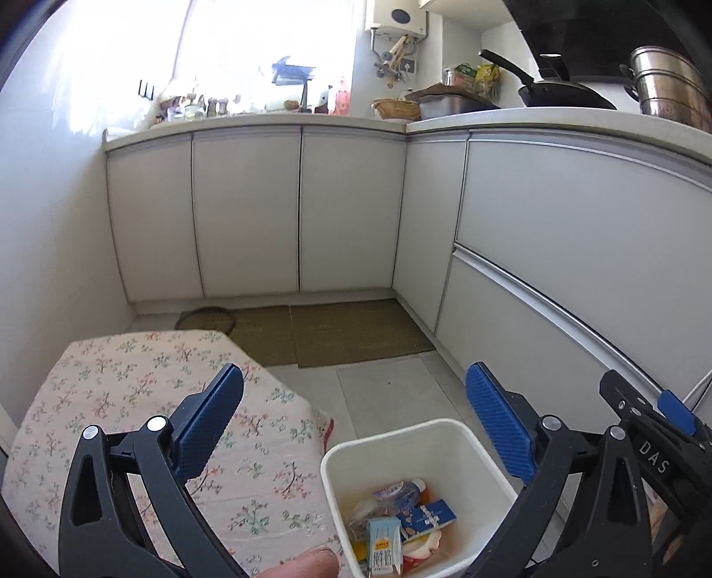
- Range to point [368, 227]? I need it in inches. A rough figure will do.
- It's 41 in away.
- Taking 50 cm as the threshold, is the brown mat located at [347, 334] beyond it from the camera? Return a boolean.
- true
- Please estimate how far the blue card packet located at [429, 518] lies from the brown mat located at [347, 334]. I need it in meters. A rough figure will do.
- Roughly 0.72 m in a straight line.
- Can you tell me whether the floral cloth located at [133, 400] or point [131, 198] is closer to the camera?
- Looks like the floral cloth located at [133, 400].
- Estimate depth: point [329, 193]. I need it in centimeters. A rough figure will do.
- It's roughly 94 cm from the lens.
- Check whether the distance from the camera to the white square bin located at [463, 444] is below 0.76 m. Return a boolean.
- true
